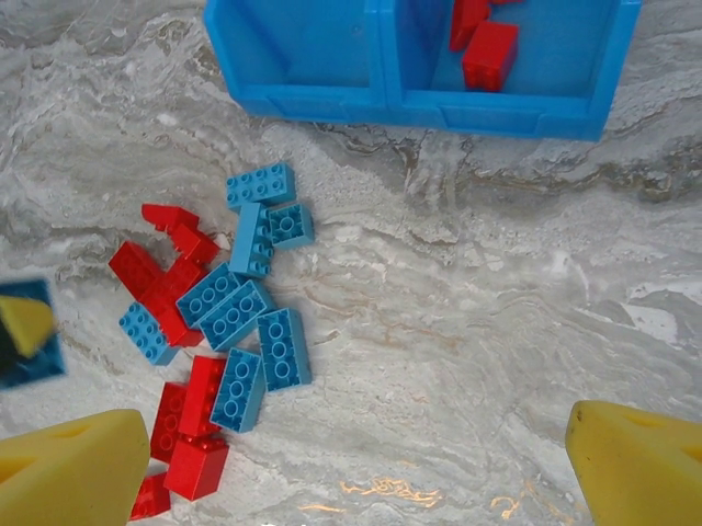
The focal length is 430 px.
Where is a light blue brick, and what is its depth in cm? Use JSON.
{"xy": [230, 322], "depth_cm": 37.1}
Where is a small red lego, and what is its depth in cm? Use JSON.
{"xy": [195, 468], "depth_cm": 34.0}
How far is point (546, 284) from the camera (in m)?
0.314
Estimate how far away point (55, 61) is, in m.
0.589
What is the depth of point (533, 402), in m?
0.299
